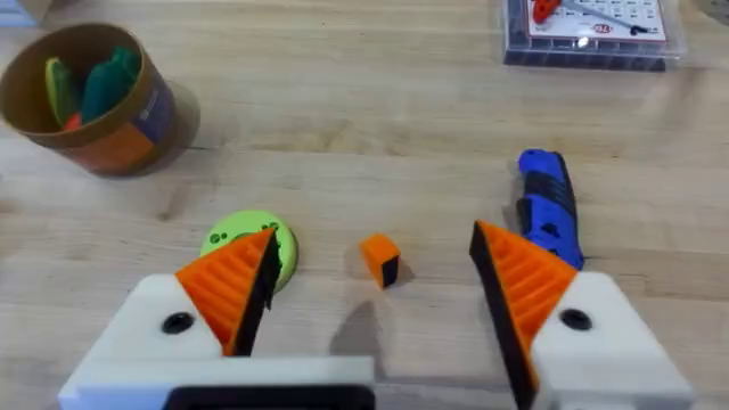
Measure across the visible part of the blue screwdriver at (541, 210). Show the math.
Physical size ≈ 5.1 cm
Opposite edges: (518, 214), (575, 206)
Size in pixels = sqrt((575 - 518)^2 + (214 - 206)^2) = 58 px
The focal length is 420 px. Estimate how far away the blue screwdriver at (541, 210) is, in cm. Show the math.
Depth = focal length * physical size / size in pixels = 420 * 5.1 / 58 = 36.9 cm
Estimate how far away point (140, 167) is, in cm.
45.4
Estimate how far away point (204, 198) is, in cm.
44.3
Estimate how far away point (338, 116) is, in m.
0.477
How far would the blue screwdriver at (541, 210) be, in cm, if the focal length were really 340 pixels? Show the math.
Depth = focal length * physical size / size in pixels = 340 * 5.1 / 58 = 29.9 cm
